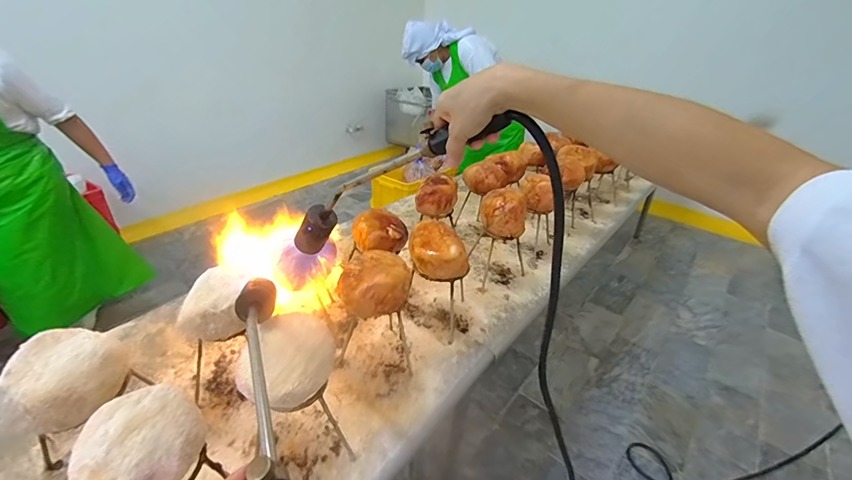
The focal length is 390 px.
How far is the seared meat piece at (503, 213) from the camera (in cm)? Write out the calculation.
Endpoints: (504, 187), (504, 240)
True size ≈ 12.8 cm
Size in pixels = 240 - 187 = 53 px
Depth = focal length × true size / size in pixels = 390 × 12.8 / 53 = 94.2 cm
